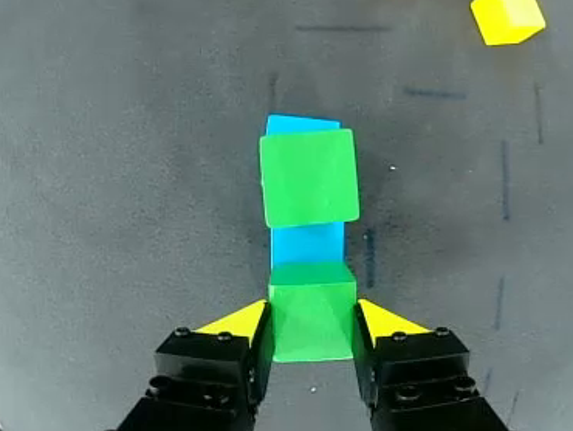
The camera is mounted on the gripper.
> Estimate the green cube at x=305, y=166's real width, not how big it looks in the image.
3.0 cm
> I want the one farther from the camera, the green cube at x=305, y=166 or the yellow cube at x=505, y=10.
the yellow cube
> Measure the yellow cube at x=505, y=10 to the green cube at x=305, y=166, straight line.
14.3 cm
